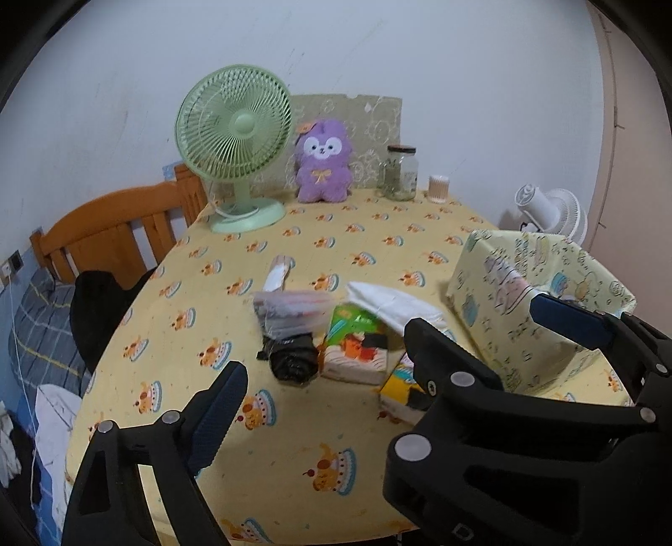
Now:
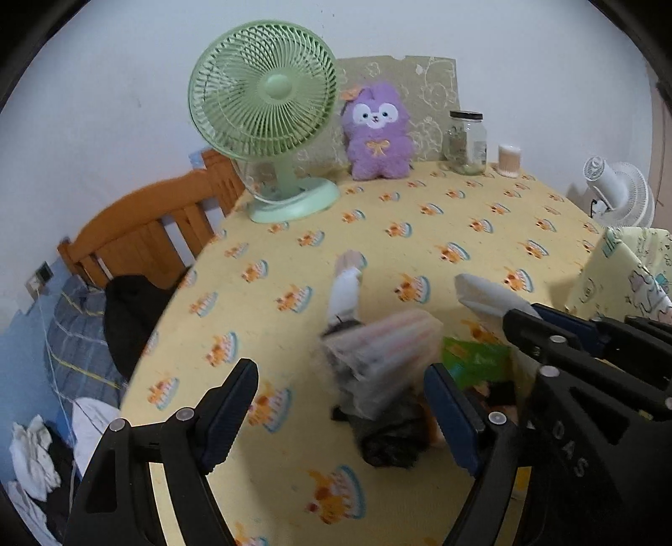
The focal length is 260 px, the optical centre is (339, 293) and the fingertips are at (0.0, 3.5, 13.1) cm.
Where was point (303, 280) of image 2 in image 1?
[247, 275]
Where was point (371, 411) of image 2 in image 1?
[278, 337]
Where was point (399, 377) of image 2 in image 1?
[299, 323]
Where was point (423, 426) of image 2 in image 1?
[315, 357]
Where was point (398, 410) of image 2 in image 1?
[298, 341]
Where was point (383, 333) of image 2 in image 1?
[289, 294]
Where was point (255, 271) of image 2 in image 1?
[212, 267]
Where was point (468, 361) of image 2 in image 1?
[351, 319]
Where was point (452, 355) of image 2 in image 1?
[339, 316]
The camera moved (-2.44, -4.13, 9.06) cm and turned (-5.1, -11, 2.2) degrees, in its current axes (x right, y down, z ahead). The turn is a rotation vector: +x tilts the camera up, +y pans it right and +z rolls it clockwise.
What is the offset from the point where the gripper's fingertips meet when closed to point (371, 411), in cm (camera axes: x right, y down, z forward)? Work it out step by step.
Same point in image 1: (278, 337)
Lens distortion: too large to triangulate
Depth ≈ 12.7 cm
Right of the camera ≈ 1.7 cm
Down from the camera ≈ 6.3 cm
Offset = (right, down, depth) − fingertips = (1.7, 6.3, 12.7) − (0.0, 3.5, 13.1) = (1.7, 2.8, -0.4) cm
Would the fingertips close on that exact spot? no
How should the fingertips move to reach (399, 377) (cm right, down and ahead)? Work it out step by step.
Same point in image 1: (299, 323)
Lens distortion: small
Without the rotation = (299, 323) rotated by (5.1, 11, -2.2) degrees = (350, 300)
Disparity in y = 300 − 377 = -77 px
Pixels from centre = 300 − 293 = 7 px
Depth = (focal length × move down − pixels from centre × move ahead) ÷ disparity = (260 × (-4.13) − 7 × 9.06) ÷ (-77) = (-1073.8 − 63.42) ÷ (-77) = -1137.22 ÷ (-77) = 14.8 cm
Right of the camera ≈ 3.6 cm
Down from the camera ≈ 5.0 cm
Offset = (right, down, depth) − fingertips = (3.6, 5.0, 14.8) − (0.0, 3.5, 13.1) = (3.6, 1.5, 1.7) cm
Would the fingertips close on that exact spot? no
